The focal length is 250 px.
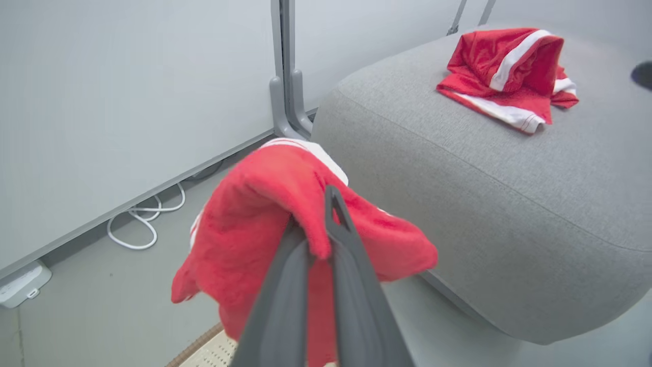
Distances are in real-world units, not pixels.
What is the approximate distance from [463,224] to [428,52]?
1.364ft

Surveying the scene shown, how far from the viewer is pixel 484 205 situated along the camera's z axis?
32.6 cm

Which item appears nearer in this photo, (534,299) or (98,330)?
(534,299)

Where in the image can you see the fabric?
(244, 230)

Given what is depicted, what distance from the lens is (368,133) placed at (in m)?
0.423

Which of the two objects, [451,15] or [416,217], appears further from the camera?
[451,15]

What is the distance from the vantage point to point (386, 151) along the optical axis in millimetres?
407

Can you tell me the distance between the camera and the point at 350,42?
0.831m

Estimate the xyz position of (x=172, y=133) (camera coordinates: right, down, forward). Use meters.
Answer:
(-0.356, -0.097, 0.568)

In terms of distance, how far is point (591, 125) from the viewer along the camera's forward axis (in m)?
0.369

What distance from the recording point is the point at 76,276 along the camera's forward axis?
0.521 metres

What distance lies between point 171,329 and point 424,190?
53.6 cm

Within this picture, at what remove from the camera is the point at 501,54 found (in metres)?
0.358

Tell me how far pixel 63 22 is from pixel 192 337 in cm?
57.1

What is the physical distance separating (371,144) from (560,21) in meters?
1.174

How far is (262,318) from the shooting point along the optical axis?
55mm

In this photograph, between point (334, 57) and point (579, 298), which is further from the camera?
point (334, 57)

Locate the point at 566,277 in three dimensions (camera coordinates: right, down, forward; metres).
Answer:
(0.283, 0.121, 0.282)
